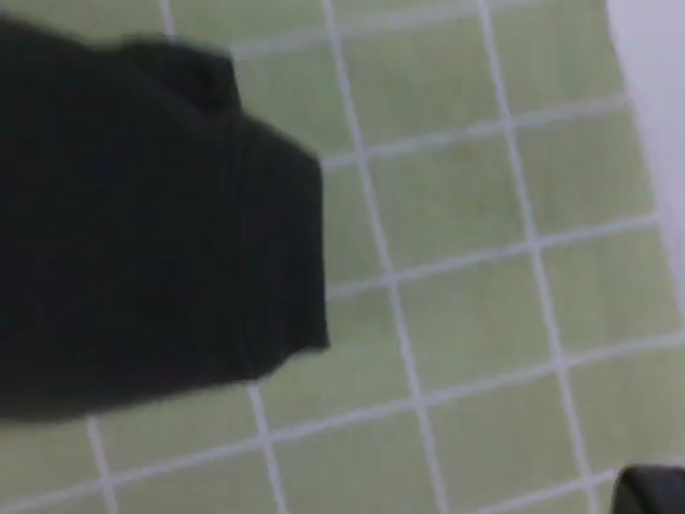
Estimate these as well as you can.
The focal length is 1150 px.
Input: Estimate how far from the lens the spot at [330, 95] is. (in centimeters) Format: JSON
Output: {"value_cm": 31.6}
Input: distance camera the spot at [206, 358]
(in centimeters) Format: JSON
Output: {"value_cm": 28.9}
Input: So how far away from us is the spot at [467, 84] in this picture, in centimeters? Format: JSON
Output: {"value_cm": 32.6}
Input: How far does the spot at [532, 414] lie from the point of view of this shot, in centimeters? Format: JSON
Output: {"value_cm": 33.4}
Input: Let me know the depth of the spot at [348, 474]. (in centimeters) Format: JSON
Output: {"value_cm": 32.1}
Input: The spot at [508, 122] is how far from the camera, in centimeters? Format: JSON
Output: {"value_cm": 33.0}
